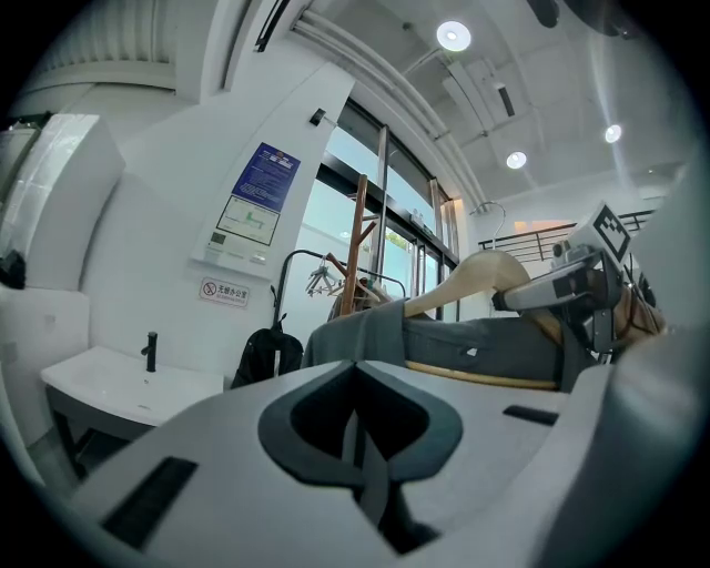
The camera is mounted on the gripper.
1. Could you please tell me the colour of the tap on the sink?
Black
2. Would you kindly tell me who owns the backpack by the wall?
The photo can't tell me that.
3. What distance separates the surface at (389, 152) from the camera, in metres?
2.58m
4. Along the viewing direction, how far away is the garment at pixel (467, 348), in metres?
0.17m
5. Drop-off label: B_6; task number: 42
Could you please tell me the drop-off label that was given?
B_6
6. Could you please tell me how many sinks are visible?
There is one sink visible.
